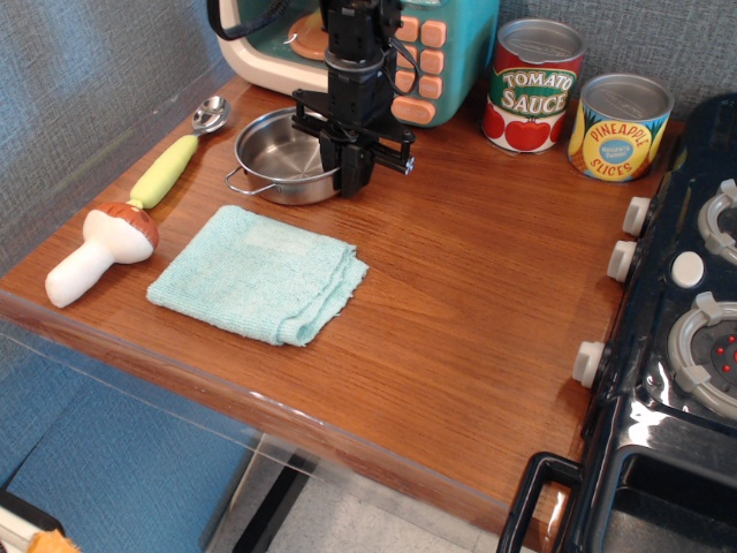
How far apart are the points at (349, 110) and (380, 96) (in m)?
0.028
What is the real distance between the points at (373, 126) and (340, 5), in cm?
8.4
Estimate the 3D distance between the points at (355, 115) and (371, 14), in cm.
7.1
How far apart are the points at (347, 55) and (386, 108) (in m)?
0.059
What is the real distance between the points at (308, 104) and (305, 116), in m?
0.021
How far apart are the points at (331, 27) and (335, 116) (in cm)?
6.6
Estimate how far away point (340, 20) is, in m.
0.441
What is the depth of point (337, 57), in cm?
45.9
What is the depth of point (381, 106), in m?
0.502
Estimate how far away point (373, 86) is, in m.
0.479
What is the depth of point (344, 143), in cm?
51.2
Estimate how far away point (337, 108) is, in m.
0.487
